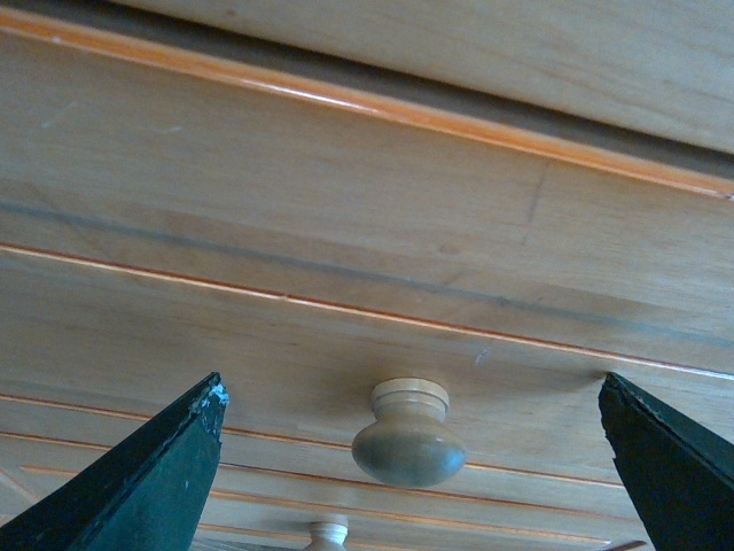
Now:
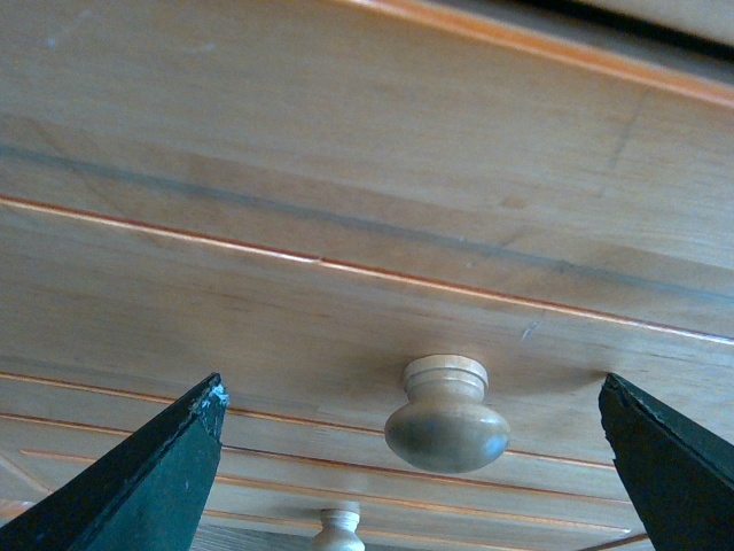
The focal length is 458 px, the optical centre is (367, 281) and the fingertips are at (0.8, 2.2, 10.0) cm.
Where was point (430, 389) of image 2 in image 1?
[393, 410]
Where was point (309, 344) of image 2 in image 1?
[284, 369]
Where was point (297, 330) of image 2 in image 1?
[271, 356]
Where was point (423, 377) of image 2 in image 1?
[387, 399]
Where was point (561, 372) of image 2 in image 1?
[517, 393]
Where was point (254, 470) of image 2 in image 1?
[243, 484]
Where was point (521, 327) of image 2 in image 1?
[473, 354]
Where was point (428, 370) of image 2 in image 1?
[392, 392]
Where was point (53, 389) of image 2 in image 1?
[50, 410]
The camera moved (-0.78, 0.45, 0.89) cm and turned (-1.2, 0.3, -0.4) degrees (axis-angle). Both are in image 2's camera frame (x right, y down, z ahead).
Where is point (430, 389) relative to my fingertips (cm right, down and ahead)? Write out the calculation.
Match in image 1: (393, 410)
Lens distortion: small
Corrected for the turn = (393, 410) rotated by (1.2, -0.3, 0.4) degrees = (390, 400)
Parallax in x = 390 - 430 = -40 px
Pixels from centre = 390 - 367 = 23 px
Depth = (focal length * move right - pixels from centre * move ahead) / parallax = (458 * (-0.78) - 23 * 0.89) / (-40) = (-357.24 - 20.47) / (-40) = -377.71 / (-40) = 9.4 cm
Right of the camera = (x - centre x) * depth / focal length = (430 - 367) * 9.4 / 458 = 1.3 cm
Down from the camera = (y - centre y) * depth / focal length = (389 - 281) * 9.4 / 458 = 2.2 cm
Offset = (right, down, depth) - fingertips = (1.3, 2.2, 9.4) - (0.8, 2.2, 10.0) = (0.5, 0.0, -0.6) cm
Is that point where the fingertips would close? yes
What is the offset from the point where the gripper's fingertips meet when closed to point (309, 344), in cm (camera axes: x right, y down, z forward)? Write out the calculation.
Match in image 1: (284, 369)
Lens distortion: small
Corrected for the turn = (284, 369) rotated by (1.2, -0.3, 0.4) degrees = (281, 359)
Parallax in x = 281 - 309 = -28 px
Pixels from centre = 281 - 367 = -86 px
Depth = (focal length * move right - pixels from centre * move ahead) / parallax = (458 * (-0.78) - (-86) * 0.89) / (-28) = (-357.24 - (-76.54)) / (-28) = -280.7 / (-28) = 10.0 cm
Right of the camera = (x - centre x) * depth / focal length = (309 - 367) * 10.0 / 458 = -1.3 cm
Down from the camera = (y - centre y) * depth / focal length = (344 - 281) * 10.0 / 458 = 1.4 cm
Offset = (right, down, depth) - fingertips = (-1.3, 1.4, 10.0) - (0.8, 2.2, 10.0) = (-2.1, -0.8, 0.0) cm
Is that point where the fingertips would close? maybe
